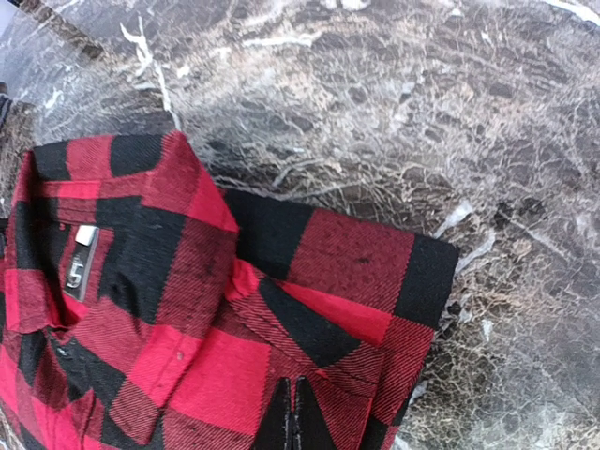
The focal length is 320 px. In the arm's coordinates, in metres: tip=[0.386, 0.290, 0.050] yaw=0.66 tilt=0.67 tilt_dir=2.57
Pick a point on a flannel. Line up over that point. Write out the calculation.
Flannel: at (234, 309)
Spot straight below the gripper: (315, 362)
Error right in the image ≈ -0.024 m
Error up in the image ≈ 0.024 m
Image right, in the arm's axes = (cos(yaw), sin(yaw)) = (cos(0.66), sin(0.66)) = (0.790, 0.613)
Image up, in the arm's axes = (-sin(yaw), cos(yaw)) = (-0.613, 0.790)
Move = error right × image right + error up × image up = -0.024 × (0.790, 0.613) + 0.024 × (-0.613, 0.790) = (-0.034, 0.004) m
New position = tip + move = (0.386, 0.290) + (-0.034, 0.004) = (0.352, 0.294) m
Distance to move = √((-0.034)² + 0.004²) = 0.034 m
Already lined up (within 0.02 m)? 0.034 ≥ 0.02, so no
